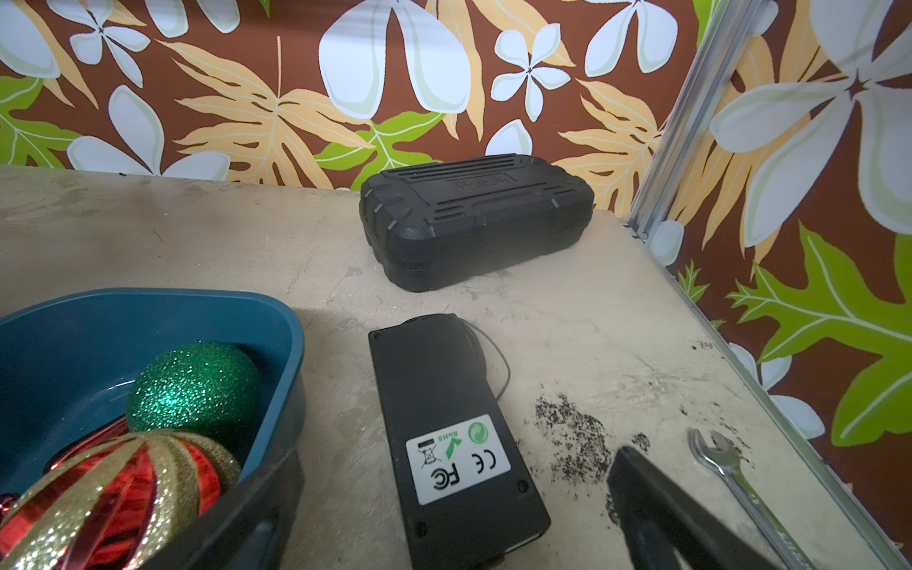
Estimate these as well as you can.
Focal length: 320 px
Q: How far is the black adapter @ (444,394) from my fingertips? Answer in a sentence.
A: From the end effector fingertips to the black adapter @ (444,394) it is 104 mm.
